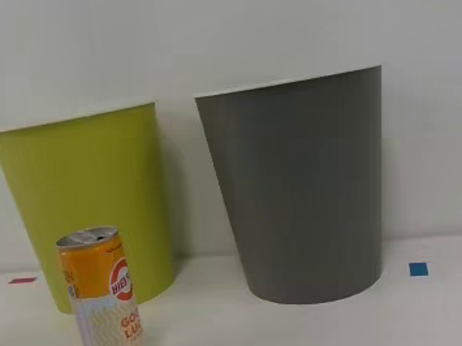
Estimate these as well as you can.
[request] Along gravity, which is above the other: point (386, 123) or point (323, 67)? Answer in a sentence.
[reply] Point (323, 67) is higher.
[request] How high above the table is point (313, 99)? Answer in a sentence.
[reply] It's 20.9cm up.
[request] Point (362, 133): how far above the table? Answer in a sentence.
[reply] Its height is 16.7cm.
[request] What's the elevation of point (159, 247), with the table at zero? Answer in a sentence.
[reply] Its height is 5.4cm.
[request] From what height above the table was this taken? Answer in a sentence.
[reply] It's 23.9cm up.
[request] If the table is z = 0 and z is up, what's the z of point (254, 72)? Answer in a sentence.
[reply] It's 24.0cm up.
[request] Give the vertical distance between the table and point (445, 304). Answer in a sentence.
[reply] It's 0.0cm up.
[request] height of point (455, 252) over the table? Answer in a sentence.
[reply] Its height is 0.0cm.
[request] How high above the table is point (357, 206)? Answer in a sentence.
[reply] Its height is 9.6cm.
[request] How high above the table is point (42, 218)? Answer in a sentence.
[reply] It's 12.4cm up.
